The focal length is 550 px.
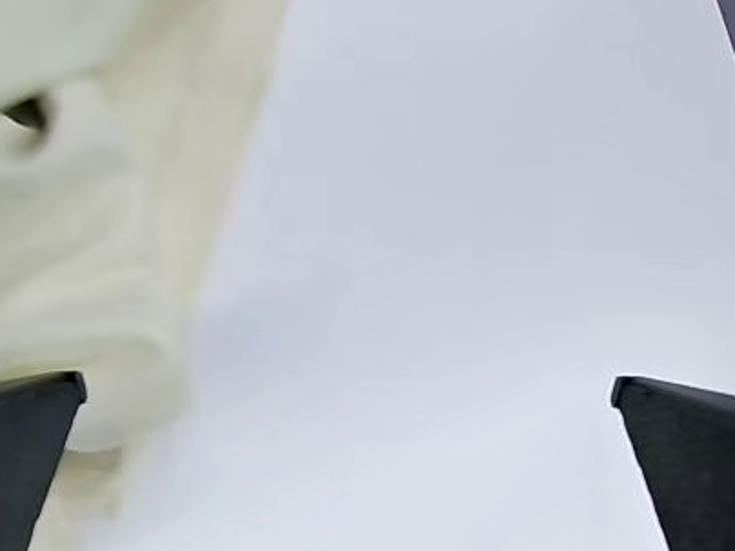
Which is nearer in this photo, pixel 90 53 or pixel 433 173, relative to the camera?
pixel 90 53

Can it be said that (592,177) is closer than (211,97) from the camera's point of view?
No

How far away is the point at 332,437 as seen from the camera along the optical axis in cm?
18.3

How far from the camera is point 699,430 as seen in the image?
0.250ft

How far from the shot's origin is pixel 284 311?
18.8 cm

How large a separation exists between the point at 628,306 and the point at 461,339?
0.110 meters

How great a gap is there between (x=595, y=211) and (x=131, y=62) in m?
0.218

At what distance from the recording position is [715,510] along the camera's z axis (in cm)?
7.2

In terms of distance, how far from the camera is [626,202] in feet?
0.991

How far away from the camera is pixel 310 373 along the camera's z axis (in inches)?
7.33

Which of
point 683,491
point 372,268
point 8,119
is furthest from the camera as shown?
point 372,268

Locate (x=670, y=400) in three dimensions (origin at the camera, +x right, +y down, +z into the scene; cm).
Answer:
(4.6, 1.9, 8.4)

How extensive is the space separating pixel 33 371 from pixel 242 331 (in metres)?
0.062

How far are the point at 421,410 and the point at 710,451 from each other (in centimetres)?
13.5

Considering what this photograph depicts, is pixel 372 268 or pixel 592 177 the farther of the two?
pixel 592 177

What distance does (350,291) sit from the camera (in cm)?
20.4

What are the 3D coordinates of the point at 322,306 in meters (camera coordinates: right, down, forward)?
(-0.016, 0.011, 0.196)

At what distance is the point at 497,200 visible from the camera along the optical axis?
254 millimetres

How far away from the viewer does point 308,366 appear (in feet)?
0.612

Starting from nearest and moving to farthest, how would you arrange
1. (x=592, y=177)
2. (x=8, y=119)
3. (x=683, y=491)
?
(x=683, y=491), (x=8, y=119), (x=592, y=177)

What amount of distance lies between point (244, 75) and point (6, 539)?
0.559ft

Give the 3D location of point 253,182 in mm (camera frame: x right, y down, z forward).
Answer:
(-39, -31, 195)
